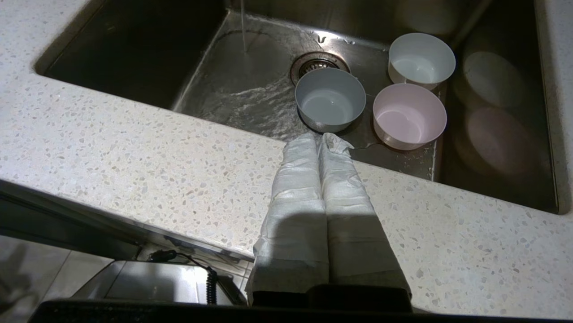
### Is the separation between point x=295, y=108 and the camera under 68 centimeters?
Yes

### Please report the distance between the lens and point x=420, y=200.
I'd estimate 23.0 centimeters.

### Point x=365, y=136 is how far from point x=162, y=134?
Roughly 37.0 centimeters in a straight line.

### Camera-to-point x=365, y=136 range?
Roughly 52.0 centimeters.

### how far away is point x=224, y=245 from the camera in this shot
About 21.2 centimeters.

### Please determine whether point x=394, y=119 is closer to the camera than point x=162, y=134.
No

